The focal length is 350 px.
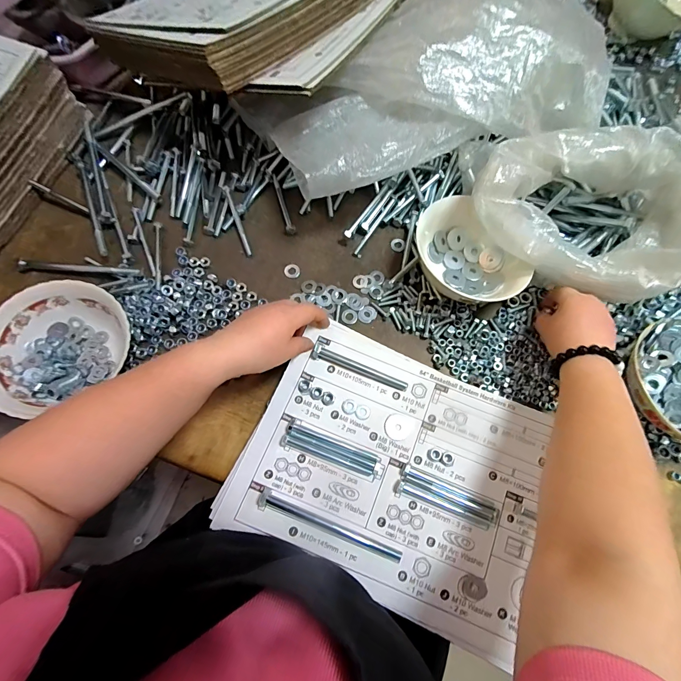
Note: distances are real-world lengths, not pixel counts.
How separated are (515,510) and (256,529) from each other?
0.868ft

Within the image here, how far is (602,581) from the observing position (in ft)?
0.632

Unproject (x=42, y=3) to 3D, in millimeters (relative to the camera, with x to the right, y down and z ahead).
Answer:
(-379, -428, 502)

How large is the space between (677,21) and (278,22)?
60.5 cm

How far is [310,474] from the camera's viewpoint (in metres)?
0.357

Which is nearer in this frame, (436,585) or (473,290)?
(436,585)

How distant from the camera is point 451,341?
42.0 centimetres

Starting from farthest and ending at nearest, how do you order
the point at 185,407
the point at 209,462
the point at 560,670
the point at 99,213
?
the point at 99,213
the point at 209,462
the point at 185,407
the point at 560,670

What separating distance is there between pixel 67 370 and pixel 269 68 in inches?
15.69

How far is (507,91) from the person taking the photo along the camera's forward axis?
1.346 ft

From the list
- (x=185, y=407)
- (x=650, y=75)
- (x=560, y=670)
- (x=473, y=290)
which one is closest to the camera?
(x=560, y=670)

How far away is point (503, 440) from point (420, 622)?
0.647ft

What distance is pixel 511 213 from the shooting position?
371mm

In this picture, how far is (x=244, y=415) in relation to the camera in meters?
0.402

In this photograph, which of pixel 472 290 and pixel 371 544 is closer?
pixel 371 544

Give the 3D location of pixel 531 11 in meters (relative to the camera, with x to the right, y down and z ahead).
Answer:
(0.214, -0.364, 0.403)

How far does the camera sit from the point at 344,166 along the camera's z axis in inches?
15.45

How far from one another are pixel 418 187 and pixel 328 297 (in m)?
0.190

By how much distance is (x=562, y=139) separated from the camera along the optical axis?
1.218 feet

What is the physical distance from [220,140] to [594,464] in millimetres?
590

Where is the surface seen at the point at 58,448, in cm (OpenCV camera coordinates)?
(-20.4, 8.0, 26.0)

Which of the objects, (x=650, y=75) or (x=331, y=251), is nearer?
(x=331, y=251)

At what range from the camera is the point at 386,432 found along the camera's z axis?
37.1cm
